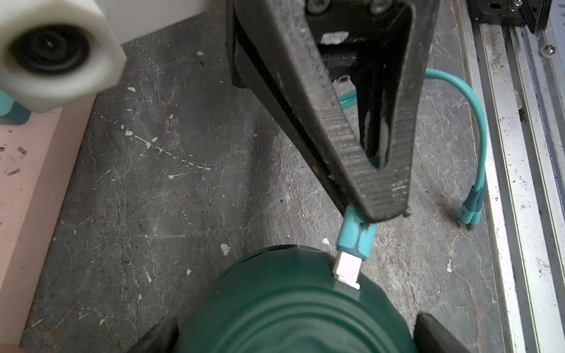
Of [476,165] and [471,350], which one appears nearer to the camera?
[471,350]

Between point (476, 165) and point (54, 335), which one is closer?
point (54, 335)

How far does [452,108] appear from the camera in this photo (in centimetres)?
21.9

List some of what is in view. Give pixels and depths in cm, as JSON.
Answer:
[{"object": "teal plug", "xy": [356, 238], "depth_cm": 7.5}]

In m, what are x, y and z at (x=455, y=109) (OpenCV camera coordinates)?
(0.149, -0.054, 0.219)

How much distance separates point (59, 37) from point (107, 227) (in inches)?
5.82

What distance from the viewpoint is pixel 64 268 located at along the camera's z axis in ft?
0.59

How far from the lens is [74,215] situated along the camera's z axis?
0.19 m

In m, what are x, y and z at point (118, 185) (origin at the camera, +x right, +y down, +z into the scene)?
(-0.118, 0.006, 0.196)

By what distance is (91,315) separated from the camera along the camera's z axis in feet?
0.56

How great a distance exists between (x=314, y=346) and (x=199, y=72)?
0.21m

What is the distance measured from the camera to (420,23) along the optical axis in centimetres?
7.8

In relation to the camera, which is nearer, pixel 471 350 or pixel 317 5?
pixel 317 5

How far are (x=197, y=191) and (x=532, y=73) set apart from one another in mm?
309

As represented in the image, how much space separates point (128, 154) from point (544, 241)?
320 mm

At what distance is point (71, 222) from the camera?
18.8 cm

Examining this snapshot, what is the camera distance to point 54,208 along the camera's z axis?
183 millimetres

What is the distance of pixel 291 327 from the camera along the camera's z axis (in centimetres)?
6.6
